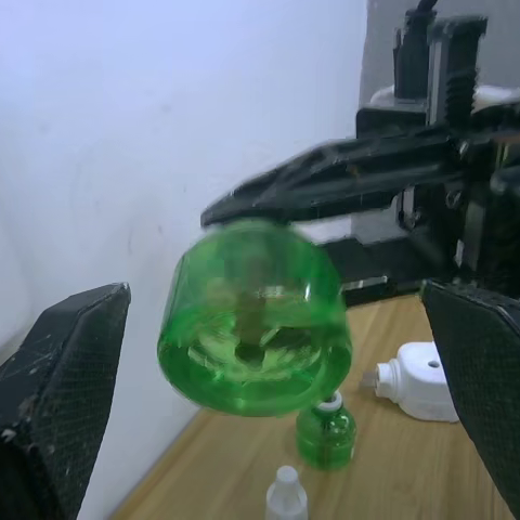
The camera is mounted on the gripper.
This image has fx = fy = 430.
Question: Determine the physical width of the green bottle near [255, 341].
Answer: 4.9 centimeters.

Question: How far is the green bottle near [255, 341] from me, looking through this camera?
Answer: 11.2 centimeters.

